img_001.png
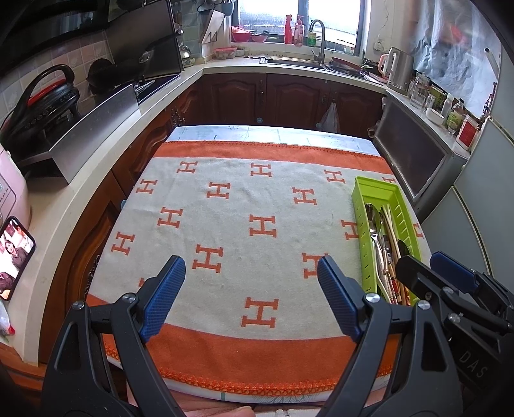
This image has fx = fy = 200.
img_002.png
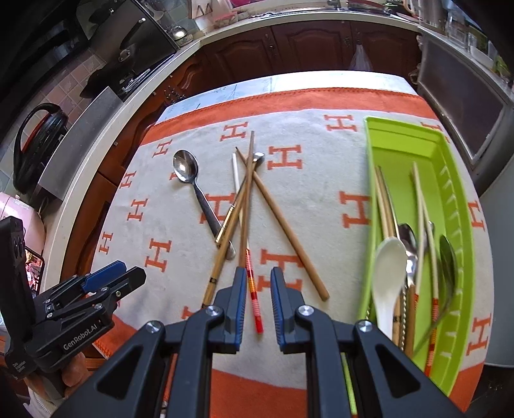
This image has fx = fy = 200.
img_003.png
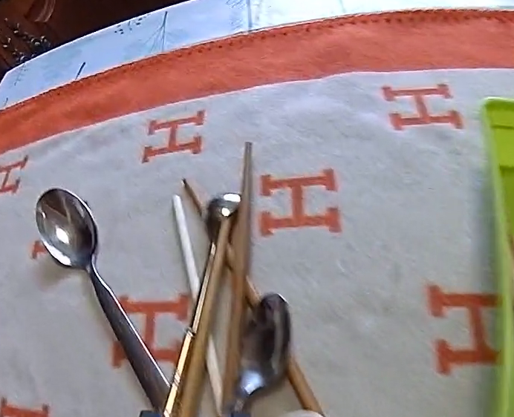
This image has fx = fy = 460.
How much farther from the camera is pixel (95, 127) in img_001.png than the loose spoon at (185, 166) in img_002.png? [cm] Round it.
5 cm
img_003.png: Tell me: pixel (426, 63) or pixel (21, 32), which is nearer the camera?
pixel (426, 63)
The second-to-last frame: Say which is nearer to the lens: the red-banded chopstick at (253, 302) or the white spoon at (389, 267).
the white spoon
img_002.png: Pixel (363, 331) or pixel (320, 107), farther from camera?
pixel (320, 107)
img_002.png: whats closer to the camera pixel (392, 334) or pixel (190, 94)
pixel (392, 334)
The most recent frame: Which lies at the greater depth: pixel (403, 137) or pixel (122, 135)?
pixel (122, 135)
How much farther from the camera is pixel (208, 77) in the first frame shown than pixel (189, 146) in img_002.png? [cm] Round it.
58 cm
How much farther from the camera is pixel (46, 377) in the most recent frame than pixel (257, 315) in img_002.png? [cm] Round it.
6 cm
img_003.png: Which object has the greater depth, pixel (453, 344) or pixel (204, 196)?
pixel (204, 196)
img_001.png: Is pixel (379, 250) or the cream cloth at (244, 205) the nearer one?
pixel (379, 250)
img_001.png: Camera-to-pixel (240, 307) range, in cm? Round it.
about 25 cm
